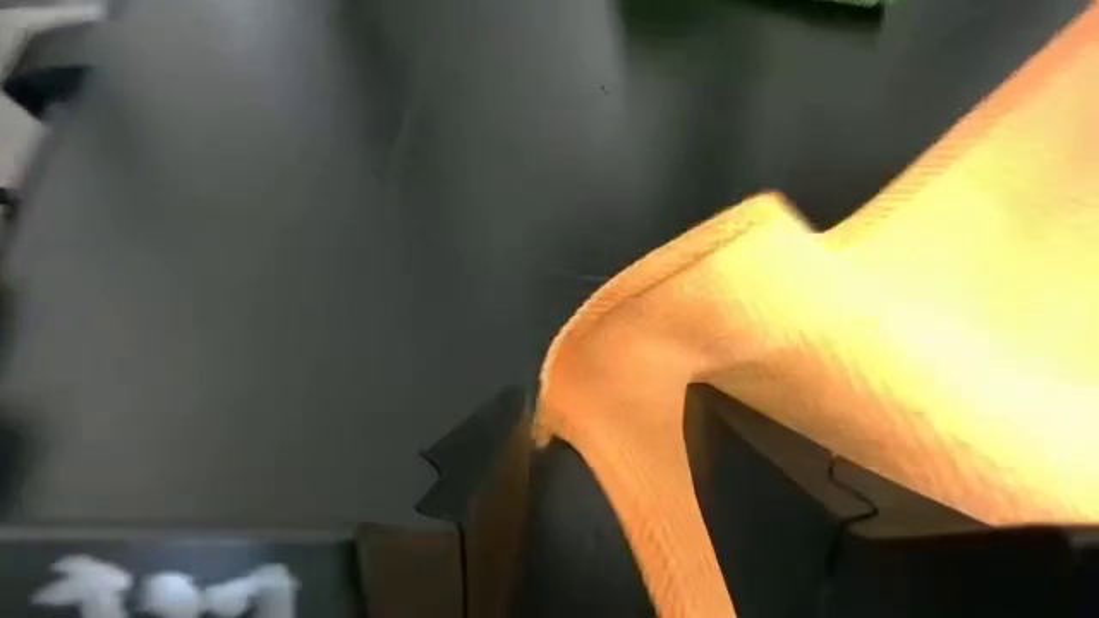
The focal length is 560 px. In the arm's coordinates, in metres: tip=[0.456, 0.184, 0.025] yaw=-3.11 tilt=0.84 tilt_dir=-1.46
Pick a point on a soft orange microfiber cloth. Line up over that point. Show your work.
Soft orange microfiber cloth: at (895, 328)
Where the gripper would land: (607, 434)
Offset right in the image ~ 0.064 m
Offset up in the image ~ 0.018 m
Image right, in the arm's axes = (cos(yaw), sin(yaw)) = (cos(-3.11), sin(-3.11)) = (-1.000, -0.032)
Image up, in the arm's axes = (-sin(yaw), cos(yaw)) = (0.032, -1.000)
Move = offset right * image right + offset up * image up = 0.064 * (-1.000, -0.032) + 0.018 * (0.032, -1.000) = (-0.063, -0.020) m
Target = tip + move = (0.456, 0.184) + (-0.063, -0.020) = (0.393, 0.164) m
Distance to move = sqrt((-0.063)**2 + (-0.020)**2) = 0.066 m
Lined up before the move (within 0.02 m)? 0.066 >= 0.02, so no
